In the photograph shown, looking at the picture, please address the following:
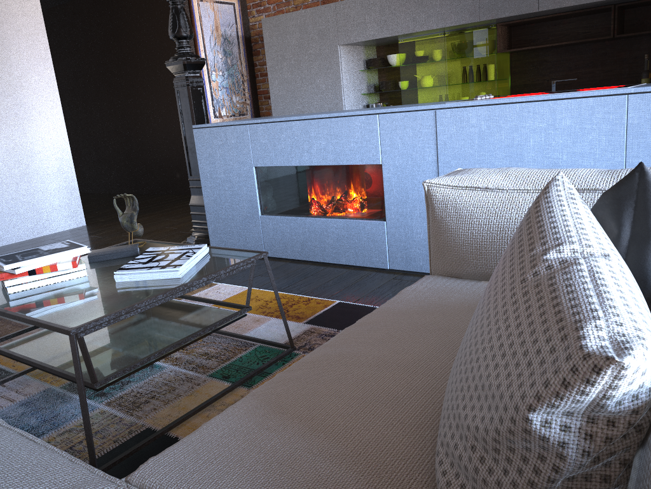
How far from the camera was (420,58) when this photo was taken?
5345mm

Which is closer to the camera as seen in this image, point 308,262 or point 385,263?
point 385,263

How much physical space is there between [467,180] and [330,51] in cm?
427

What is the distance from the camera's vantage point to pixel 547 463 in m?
0.53

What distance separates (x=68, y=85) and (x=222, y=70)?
7.95 ft

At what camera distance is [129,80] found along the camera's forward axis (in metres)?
6.75

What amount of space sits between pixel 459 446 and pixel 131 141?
23.1ft

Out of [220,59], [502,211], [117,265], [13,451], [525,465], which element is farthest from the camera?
[220,59]

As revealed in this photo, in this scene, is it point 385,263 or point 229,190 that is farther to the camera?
point 229,190

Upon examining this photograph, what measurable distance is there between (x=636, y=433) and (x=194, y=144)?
366cm

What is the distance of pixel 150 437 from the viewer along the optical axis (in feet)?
5.24

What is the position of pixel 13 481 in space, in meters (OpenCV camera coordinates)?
(-0.48, 0.36, 0.86)

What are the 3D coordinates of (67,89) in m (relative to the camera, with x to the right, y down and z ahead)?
(-3.45, -2.12, 7.53)

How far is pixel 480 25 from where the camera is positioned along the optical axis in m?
4.92

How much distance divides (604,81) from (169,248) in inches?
169

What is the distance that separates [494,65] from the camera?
497cm

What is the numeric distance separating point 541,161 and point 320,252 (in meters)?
1.33

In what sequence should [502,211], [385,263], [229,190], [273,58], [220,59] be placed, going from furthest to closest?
[220,59], [273,58], [229,190], [385,263], [502,211]

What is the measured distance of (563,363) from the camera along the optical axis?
0.48 meters

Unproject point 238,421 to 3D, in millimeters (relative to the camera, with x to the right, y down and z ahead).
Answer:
(-154, 304, 992)

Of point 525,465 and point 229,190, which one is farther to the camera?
point 229,190

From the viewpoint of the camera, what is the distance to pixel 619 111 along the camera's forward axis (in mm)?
2183

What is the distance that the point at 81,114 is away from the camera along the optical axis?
749 centimetres
